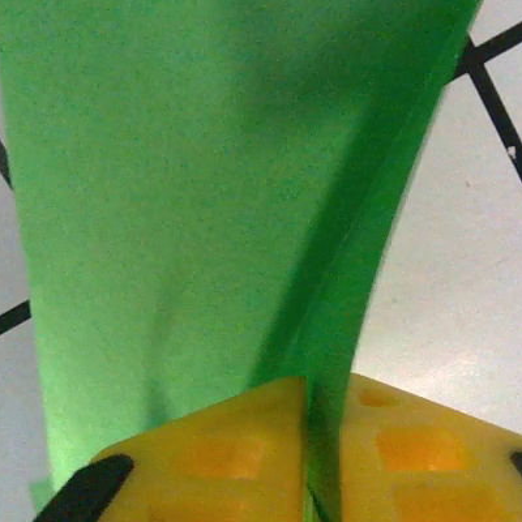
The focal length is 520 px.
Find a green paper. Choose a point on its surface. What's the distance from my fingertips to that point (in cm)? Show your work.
Where the fingertips would meet: pixel (319, 404), depth ≈ 9.3 cm
Green paper: pixel (219, 101), depth ≈ 10.9 cm
Forward = object depth − fingertip depth = 10.9 − 9.3 = 1.6 cm
Right of the fingertips ≈ -2.1 cm
Down from the fingertips ≈ -5.8 cm
Distance = √(forward² + right² + down²) = √(1.6² + (-2.1)² + (-5.8)²) = 6.4 cm
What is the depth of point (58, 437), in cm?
12.1
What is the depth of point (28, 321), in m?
0.117
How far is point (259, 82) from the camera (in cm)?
10.8
